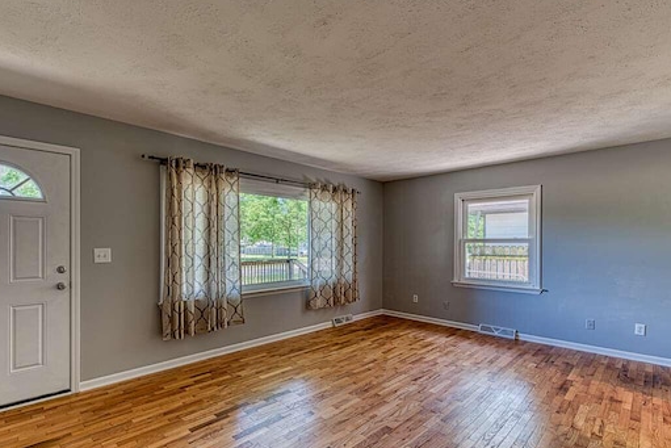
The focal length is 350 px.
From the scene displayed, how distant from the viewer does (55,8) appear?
5.16 ft

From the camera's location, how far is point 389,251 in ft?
20.3

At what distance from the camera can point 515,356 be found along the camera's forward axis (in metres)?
4.04

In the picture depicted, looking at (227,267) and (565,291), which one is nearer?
(227,267)

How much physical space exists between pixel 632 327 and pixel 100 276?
5472 millimetres

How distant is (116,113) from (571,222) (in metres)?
5.05

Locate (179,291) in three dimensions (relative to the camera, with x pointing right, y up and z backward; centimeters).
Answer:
(-154, -66, -330)

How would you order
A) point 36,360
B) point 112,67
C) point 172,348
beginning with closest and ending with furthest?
point 112,67 < point 36,360 < point 172,348

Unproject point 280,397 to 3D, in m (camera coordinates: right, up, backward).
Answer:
(-0.46, -1.42, -2.78)

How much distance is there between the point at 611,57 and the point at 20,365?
14.7 feet

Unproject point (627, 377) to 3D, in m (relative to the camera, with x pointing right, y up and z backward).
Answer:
(2.73, -1.46, -3.52)

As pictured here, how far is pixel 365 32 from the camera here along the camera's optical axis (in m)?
1.88

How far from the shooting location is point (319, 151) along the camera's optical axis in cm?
425

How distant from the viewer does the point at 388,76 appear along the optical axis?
7.86 ft

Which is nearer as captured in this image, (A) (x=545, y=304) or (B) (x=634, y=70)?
(B) (x=634, y=70)

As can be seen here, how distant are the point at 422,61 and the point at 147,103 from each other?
2051 mm

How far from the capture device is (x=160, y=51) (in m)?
1.98

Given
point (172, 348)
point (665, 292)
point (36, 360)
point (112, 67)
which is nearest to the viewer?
point (112, 67)

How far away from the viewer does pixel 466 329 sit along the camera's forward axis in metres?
5.21

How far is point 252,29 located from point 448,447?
8.73 feet

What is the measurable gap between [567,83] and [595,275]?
2.76 meters

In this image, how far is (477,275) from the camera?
5273 mm

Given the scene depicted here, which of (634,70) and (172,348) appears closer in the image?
(634,70)
